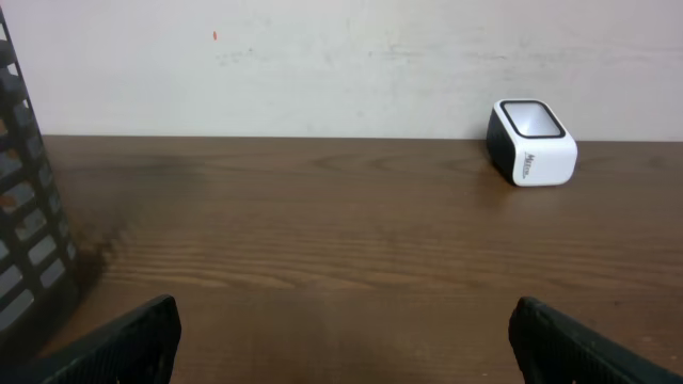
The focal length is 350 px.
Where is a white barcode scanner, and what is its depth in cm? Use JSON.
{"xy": [529, 142], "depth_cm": 45.1}
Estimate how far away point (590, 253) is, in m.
0.364
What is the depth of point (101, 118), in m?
0.607
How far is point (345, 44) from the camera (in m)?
0.537
